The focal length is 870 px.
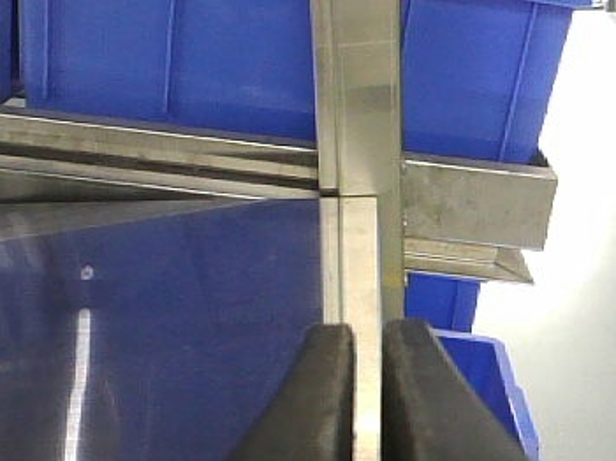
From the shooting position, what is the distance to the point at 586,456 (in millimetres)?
1561

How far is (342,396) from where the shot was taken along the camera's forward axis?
0.096 metres

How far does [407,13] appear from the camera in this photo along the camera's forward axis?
0.690 m

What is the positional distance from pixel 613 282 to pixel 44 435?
6.323ft

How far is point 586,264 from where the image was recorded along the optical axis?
7.275 ft

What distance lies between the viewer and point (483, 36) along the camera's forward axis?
69.8cm

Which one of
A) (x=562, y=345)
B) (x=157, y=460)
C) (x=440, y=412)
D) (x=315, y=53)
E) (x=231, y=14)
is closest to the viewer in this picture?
(x=440, y=412)

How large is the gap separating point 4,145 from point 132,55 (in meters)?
0.125

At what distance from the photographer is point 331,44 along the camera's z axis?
2.018 ft

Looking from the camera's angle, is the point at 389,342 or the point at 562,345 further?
the point at 562,345

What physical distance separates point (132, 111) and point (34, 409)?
370 mm

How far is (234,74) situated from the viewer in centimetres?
72.6

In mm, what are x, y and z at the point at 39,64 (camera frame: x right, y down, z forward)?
(-224, -140, 736)

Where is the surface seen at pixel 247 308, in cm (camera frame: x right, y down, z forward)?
(-3.5, 4.5, 50.4)

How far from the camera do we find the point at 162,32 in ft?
2.346

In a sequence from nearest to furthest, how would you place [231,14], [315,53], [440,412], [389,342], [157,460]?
1. [440,412]
2. [389,342]
3. [157,460]
4. [315,53]
5. [231,14]

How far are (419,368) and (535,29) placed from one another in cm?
64.2

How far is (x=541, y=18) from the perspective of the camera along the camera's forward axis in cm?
68.7

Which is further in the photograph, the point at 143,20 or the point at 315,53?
the point at 143,20

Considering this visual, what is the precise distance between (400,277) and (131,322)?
249mm

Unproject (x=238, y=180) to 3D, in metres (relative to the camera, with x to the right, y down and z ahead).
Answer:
(-0.056, -0.040, 0.698)

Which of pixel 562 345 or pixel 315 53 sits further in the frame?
pixel 562 345

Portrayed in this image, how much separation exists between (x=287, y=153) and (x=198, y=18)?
13.5 centimetres
